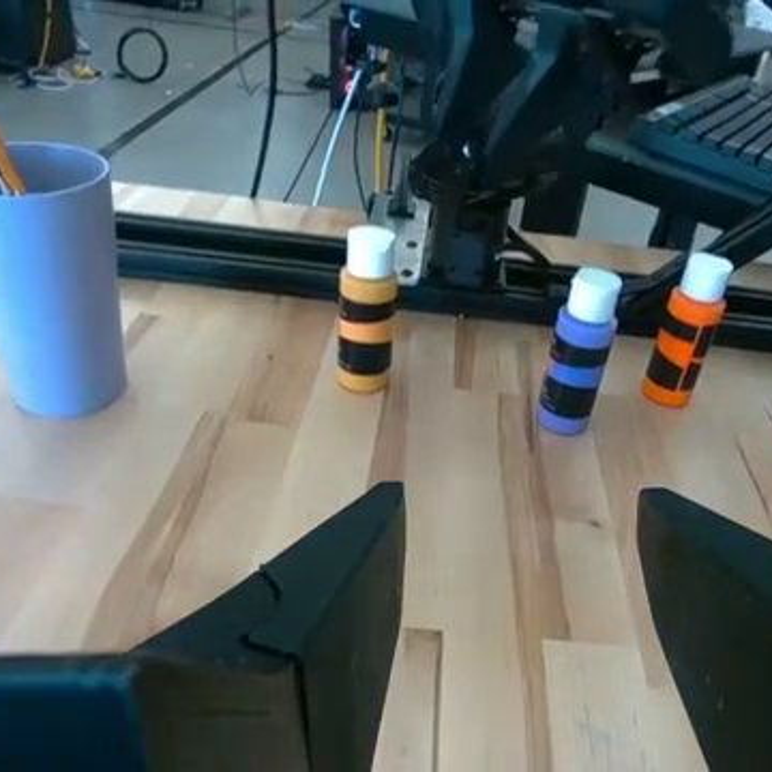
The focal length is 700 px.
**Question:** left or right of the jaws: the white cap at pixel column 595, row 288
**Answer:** Right, no doubt.

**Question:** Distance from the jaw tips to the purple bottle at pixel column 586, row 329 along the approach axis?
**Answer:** Approximately 0.279 m.

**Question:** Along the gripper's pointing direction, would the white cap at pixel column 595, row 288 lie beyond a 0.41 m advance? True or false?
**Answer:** False

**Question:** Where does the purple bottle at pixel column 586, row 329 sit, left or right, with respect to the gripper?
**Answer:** Right, I think.

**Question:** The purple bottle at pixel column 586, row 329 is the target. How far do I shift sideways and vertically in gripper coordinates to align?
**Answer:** You'd move 0.059 m to the right and 0.044 m down.

